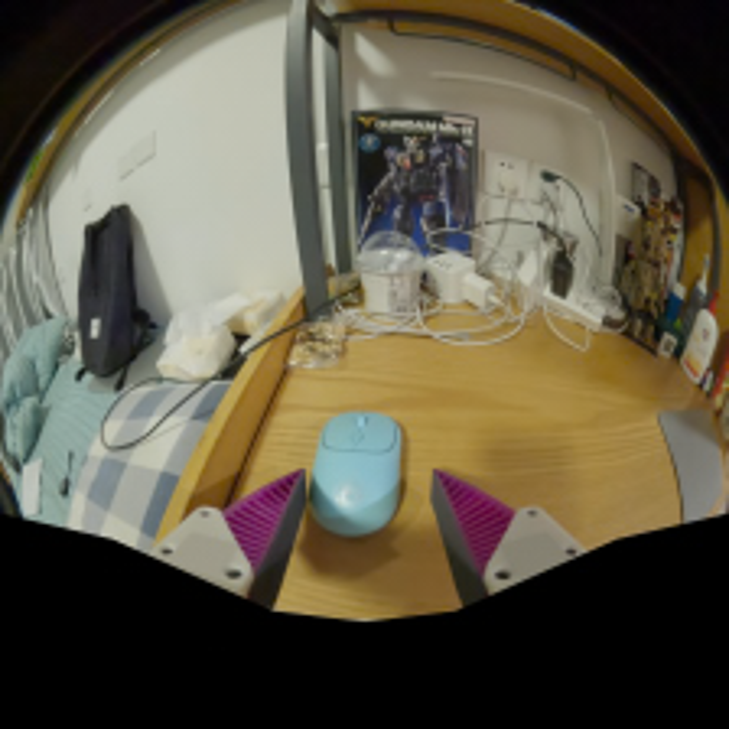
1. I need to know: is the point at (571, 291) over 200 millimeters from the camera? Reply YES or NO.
YES.
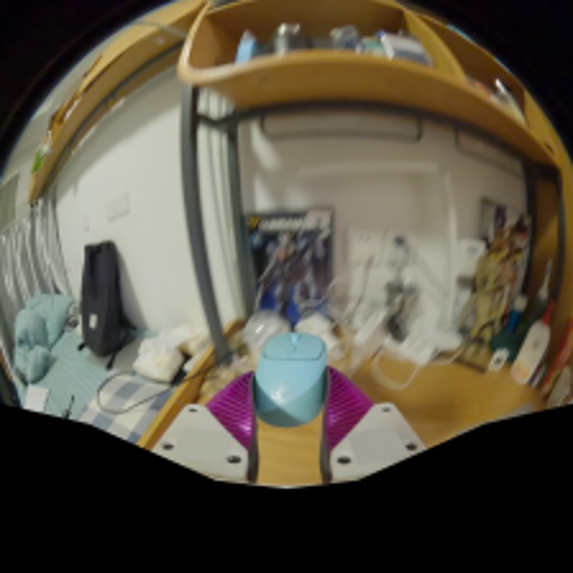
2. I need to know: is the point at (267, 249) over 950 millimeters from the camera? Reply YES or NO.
NO.
